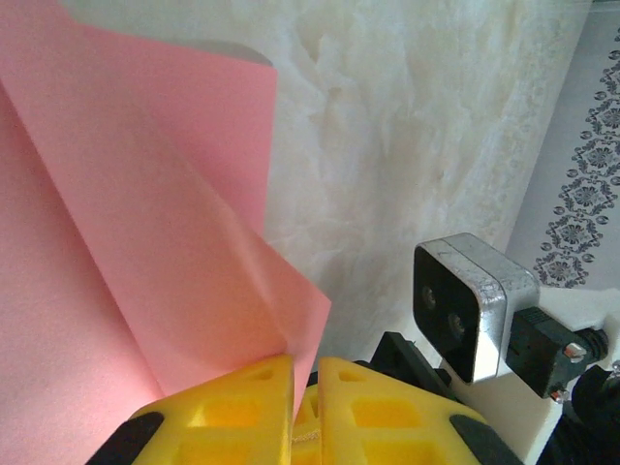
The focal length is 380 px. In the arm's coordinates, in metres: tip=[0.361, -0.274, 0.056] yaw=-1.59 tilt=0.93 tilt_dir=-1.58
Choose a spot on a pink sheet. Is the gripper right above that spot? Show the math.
Pink sheet: at (112, 220)
Going straight down, the gripper lands at: (201, 313)
Gap right in the image ≈ -0.026 m
Gap up in the image ≈ 0.043 m
Image right, in the arm's axes = (cos(yaw), sin(yaw)) = (cos(-1.59), sin(-1.59)) = (-0.019, -1.000)
Image up, in the arm's axes = (-sin(yaw), cos(yaw)) = (1.000, -0.019)
Move = gap right × image right + gap up × image up = -0.026 × (-0.019, -1.000) + 0.043 × (1.000, -0.019) = (0.043, 0.025) m
New position = tip + move = (0.361, -0.274) + (0.043, 0.025) = (0.404, -0.249) m
Distance to move = √(0.043² + 0.025²) = 0.050 m
Lined up (within 0.02 m)? 0.050 ≥ 0.02, so no
